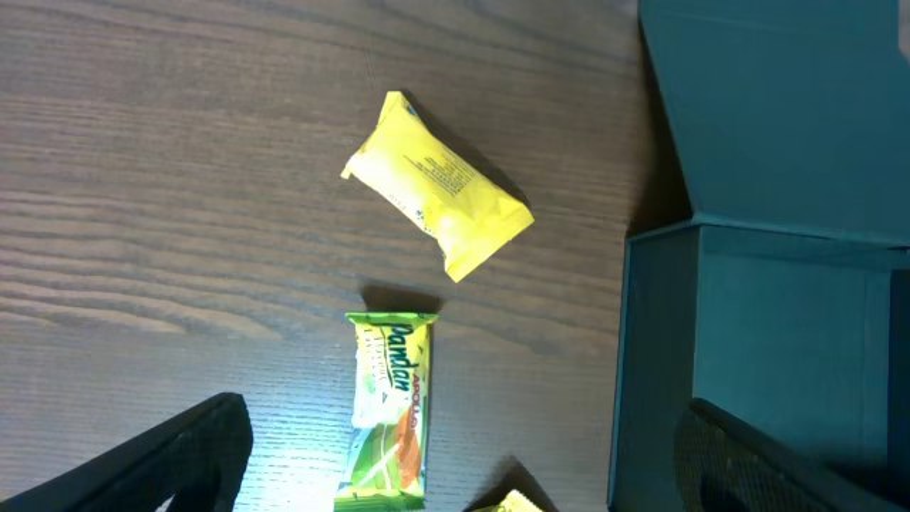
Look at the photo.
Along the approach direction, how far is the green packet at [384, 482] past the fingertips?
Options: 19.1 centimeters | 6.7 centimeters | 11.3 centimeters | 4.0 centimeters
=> 11.3 centimeters
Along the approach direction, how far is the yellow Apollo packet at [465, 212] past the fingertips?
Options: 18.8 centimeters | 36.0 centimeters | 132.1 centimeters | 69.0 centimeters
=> 18.8 centimeters
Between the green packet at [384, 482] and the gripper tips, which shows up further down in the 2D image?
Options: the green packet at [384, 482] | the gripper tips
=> the green packet at [384, 482]
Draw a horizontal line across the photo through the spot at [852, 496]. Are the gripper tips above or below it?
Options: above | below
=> above
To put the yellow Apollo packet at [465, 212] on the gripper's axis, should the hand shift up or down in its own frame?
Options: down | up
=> down
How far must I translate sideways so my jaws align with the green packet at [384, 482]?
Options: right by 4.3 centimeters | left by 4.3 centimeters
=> left by 4.3 centimeters
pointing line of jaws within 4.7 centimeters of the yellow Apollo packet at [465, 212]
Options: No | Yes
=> Yes
